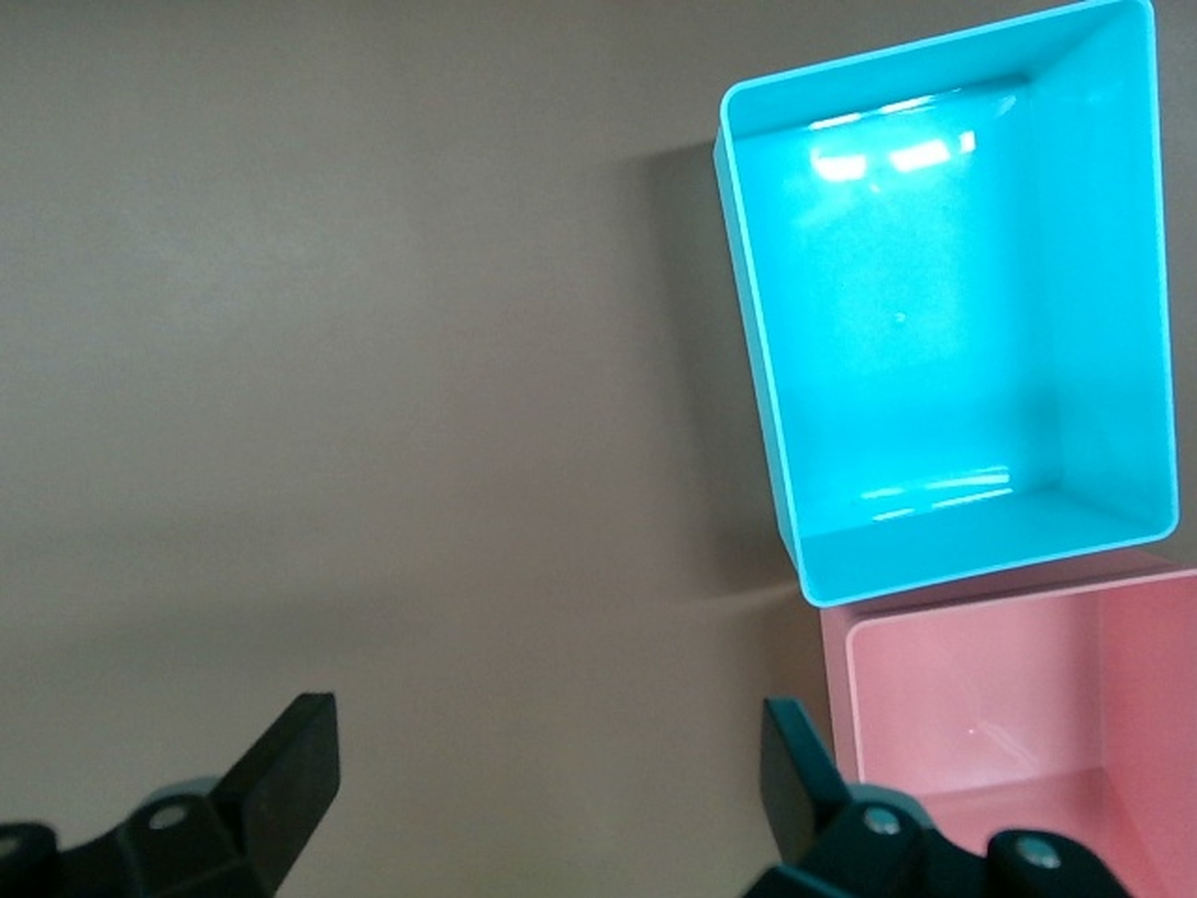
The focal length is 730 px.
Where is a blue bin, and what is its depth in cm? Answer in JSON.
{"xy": [945, 206], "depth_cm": 50.8}
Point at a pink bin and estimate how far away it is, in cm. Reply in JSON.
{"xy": [1023, 696], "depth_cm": 58.3}
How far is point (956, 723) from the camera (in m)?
0.588
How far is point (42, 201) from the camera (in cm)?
50.5
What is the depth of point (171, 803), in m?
0.110
